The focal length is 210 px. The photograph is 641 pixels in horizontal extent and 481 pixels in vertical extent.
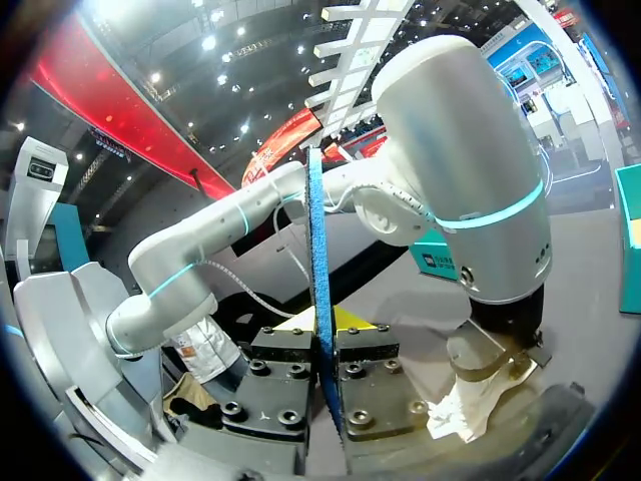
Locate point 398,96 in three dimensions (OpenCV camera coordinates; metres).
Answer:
(0.043, -0.078, 0.100)

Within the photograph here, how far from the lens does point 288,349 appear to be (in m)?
0.075

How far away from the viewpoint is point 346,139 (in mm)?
8104

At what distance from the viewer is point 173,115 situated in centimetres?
407.3

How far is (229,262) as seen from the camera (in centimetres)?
253.4

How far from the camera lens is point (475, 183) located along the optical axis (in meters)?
0.093

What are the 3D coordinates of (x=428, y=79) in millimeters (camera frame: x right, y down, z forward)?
(54, -79, 81)

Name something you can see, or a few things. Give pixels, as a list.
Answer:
- insole (321, 252)

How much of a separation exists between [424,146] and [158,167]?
6717 millimetres

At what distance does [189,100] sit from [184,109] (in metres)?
0.299

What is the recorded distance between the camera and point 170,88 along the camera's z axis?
3.346m

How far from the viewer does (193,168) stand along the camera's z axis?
226.00 inches

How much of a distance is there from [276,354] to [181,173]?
715.3 centimetres

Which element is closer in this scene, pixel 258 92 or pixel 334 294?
pixel 334 294

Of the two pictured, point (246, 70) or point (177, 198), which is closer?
point (246, 70)

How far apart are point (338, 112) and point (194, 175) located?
5997mm

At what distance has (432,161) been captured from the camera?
109 millimetres

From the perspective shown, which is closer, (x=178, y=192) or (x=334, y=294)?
(x=334, y=294)
